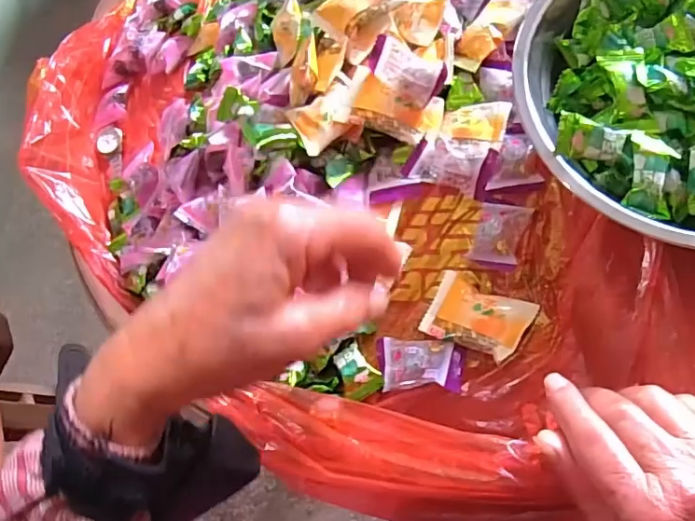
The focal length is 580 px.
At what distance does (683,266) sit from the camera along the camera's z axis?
0.893ft

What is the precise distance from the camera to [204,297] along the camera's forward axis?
0.210m

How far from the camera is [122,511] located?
0.711ft

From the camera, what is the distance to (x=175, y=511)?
0.792 ft

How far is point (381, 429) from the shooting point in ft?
0.985

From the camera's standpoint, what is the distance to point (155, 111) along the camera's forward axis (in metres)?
0.503

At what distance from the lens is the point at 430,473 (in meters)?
0.269

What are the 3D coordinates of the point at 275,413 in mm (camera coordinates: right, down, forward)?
(-43, 85, 318)

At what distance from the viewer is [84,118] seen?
0.520 meters

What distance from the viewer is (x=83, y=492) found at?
19.7 cm

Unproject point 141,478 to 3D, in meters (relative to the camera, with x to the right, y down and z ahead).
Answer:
(-0.086, 0.081, 0.207)

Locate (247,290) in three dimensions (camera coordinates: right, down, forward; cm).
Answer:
(-3.7, 1.0, 21.1)
